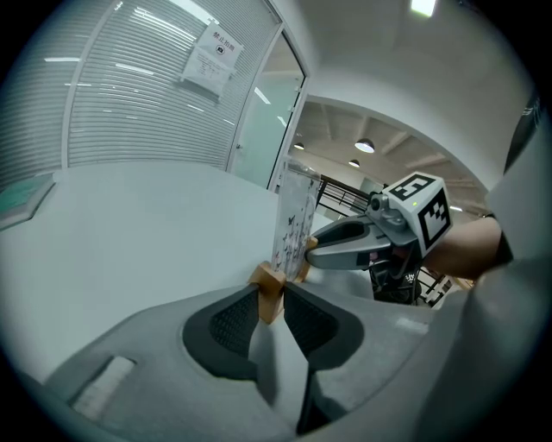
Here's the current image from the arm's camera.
* **pixel 266,237 z-depth:** 25.2 centimeters
* **estimated depth of pixel 221,307:** 6.7 centimeters
* **nearer of pixel 334,273 and pixel 220,275:** Pixel 220,275
* **depth of pixel 288,201:** 10.6 centimeters
* **pixel 334,273 / pixel 288,201 distance:** 18.2 centimeters
* **pixel 219,135 distance from viewpoint:** 86.4 centimeters
* **camera-to-pixel 197,153 distance:** 78.6 centimeters
